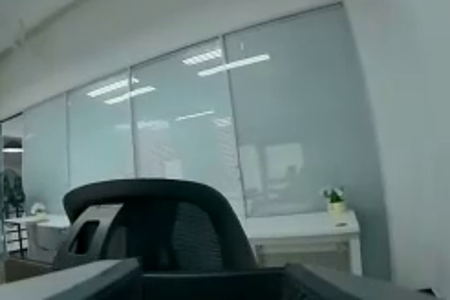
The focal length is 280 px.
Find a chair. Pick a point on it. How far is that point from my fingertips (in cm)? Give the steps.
Where the fingertips would meet: pixel (196, 261), depth ≈ 10.7 cm
Chair: pixel (165, 222), depth ≈ 36.2 cm
Forward = object depth - fingertip depth = 36.2 - 10.7 = 25.5 cm
Right of the fingertips ≈ -5.9 cm
Down from the fingertips ≈ 7.0 cm
Total distance = sqrt(forward^2 + right^2 + down^2) = sqrt(25.5^2 + (-5.9)^2 + 7.0^2) = 27.1 cm
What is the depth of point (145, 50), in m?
2.724
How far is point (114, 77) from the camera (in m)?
2.895
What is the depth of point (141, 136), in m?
2.653
